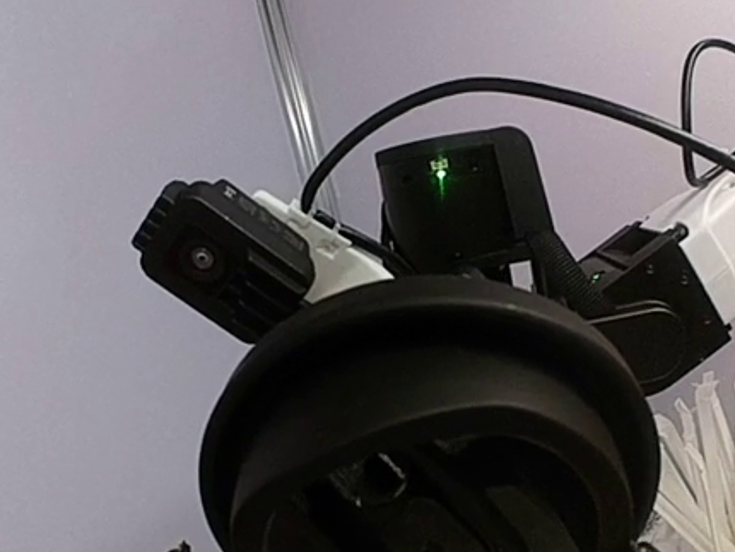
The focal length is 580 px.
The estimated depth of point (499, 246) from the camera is 23.7 centimetres.
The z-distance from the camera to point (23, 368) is 53.5 centimetres.
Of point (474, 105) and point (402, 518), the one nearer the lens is point (402, 518).
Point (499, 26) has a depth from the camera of 63.7 centimetres.
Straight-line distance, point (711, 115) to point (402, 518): 59.6 centimetres.
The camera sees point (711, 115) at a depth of 51.9 centimetres.
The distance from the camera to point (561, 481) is 8.3 centimetres.
